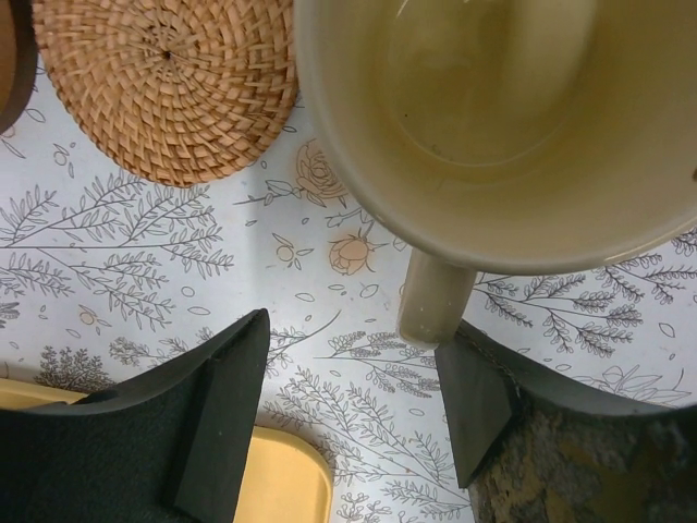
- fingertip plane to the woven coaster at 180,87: 8.1 centimetres.
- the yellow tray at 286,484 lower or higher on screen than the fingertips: Lower.
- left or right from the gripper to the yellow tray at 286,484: Left.
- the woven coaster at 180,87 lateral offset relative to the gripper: 6.8 centimetres to the left.
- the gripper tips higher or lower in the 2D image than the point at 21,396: Higher.
